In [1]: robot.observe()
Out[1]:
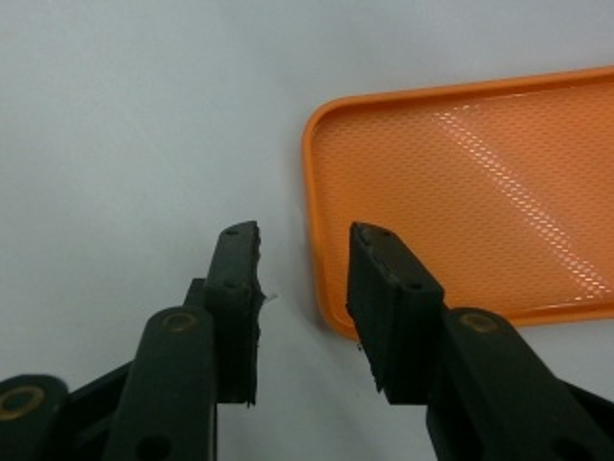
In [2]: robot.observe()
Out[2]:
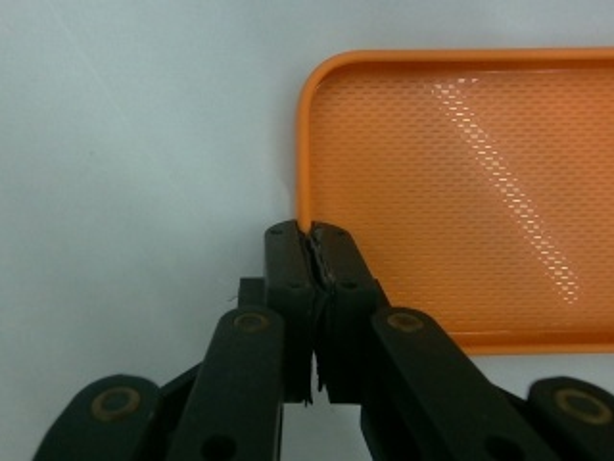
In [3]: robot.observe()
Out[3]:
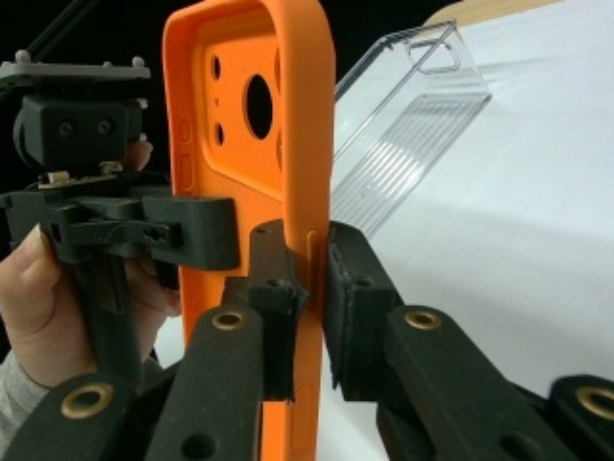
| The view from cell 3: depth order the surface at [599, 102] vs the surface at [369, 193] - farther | surface at [369, 193] |
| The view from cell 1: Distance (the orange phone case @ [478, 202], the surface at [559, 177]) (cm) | 3 |
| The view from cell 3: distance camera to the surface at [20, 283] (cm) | 16 |
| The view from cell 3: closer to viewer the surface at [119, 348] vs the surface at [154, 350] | surface at [119, 348] |
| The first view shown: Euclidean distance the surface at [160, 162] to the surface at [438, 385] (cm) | 10 |
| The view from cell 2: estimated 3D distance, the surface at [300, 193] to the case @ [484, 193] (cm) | 5 |
